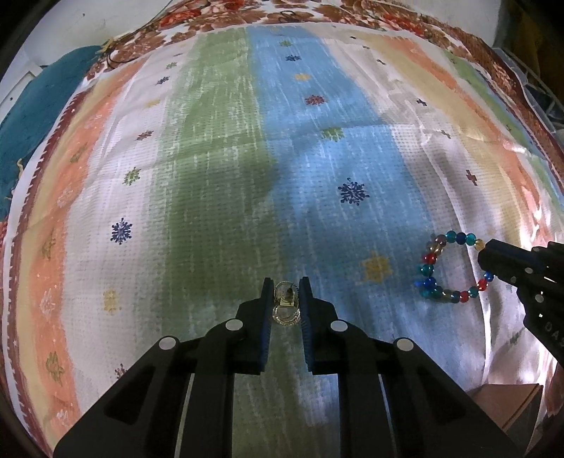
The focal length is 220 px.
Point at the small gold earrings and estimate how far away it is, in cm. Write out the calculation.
Position in the image: (286, 306)
Opposite edges: (286, 280), (286, 326)
Size in pixels = 326 - 280 = 46 px
Real size: about 2.6 cm
Distance from the camera = focal length * real size / size in pixels = 220 * 2.6 / 46 = 12.4 cm
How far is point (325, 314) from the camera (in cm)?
8.2
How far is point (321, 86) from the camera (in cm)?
20.2
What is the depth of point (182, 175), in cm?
16.0
